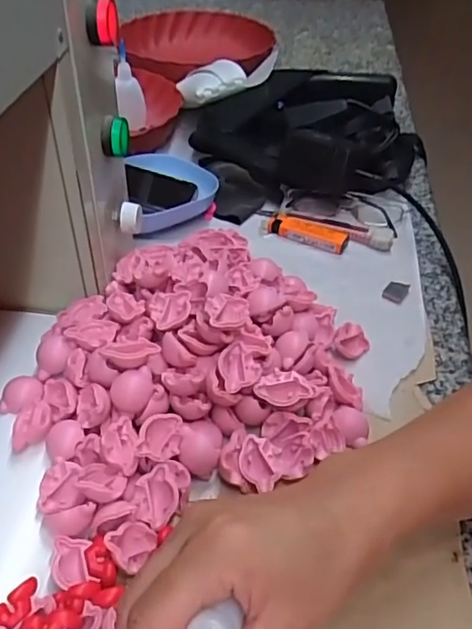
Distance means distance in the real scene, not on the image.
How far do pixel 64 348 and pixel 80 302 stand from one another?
0.176 feet

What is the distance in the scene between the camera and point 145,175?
63.7 centimetres

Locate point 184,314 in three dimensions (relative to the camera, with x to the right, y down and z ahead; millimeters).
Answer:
(-37, 0, 401)

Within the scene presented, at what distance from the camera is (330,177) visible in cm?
60.0

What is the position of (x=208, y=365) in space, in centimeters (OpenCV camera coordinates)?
(-2.0, 3.6, 39.5)

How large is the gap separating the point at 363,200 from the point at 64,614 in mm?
493

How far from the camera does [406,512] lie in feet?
0.885

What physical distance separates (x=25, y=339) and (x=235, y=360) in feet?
0.595

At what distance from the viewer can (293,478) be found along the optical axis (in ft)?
1.206

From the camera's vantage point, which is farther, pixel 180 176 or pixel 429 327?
pixel 180 176

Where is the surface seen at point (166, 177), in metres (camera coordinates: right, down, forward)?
(-0.078, -0.152, 0.636)

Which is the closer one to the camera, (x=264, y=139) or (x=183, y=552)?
(x=183, y=552)

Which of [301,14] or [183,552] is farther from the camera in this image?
[301,14]

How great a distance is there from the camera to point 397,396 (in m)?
0.429

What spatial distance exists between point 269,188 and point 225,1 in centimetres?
90.1

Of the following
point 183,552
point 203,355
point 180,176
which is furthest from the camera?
point 180,176

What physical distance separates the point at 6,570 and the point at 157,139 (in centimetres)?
50.4

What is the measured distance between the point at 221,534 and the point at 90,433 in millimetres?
164

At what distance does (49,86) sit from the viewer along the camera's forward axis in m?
0.336

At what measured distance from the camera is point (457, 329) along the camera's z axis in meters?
0.492

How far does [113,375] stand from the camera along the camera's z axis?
377 mm

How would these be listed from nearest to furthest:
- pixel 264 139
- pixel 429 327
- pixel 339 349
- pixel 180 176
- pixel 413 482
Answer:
pixel 413 482, pixel 339 349, pixel 429 327, pixel 180 176, pixel 264 139

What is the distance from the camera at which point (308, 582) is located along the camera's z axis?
227mm
